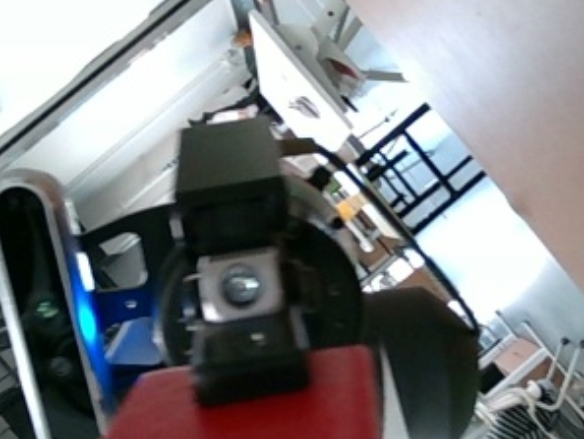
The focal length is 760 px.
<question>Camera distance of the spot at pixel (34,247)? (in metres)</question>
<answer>Somewhere near 0.235 metres.</answer>
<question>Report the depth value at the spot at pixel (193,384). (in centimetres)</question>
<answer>Roughly 13.6 centimetres from the viewpoint.</answer>
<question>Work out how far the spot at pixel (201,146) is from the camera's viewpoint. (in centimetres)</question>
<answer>Its depth is about 18.9 centimetres.</answer>
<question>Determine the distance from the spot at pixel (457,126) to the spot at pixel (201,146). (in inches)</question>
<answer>About 47.4 inches apart.</answer>
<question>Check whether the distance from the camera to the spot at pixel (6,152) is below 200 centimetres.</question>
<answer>yep</answer>
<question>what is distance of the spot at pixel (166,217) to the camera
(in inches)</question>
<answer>I'd say 9.2 inches.</answer>
